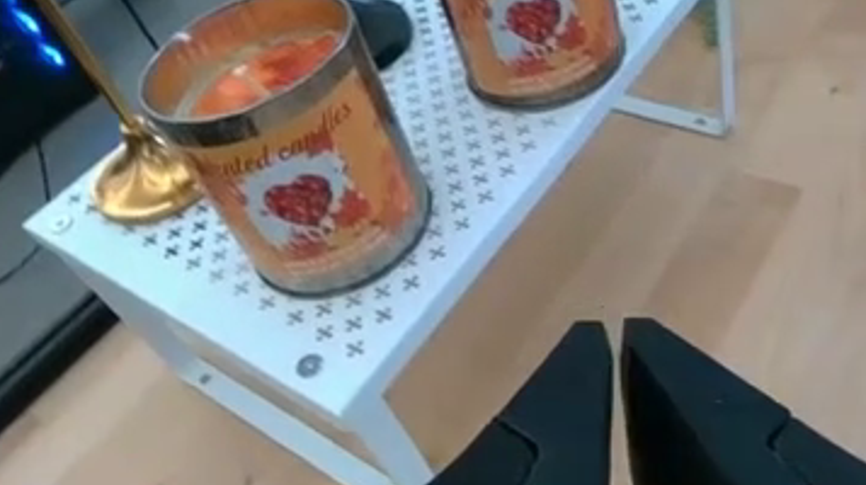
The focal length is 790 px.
left or right to line up w/ the rack at (x=481, y=226)?
left
What is the projected distance from the fingertips to the rack at (x=481, y=226) along the approach direction (cm)? Leave out the unit.
18.6
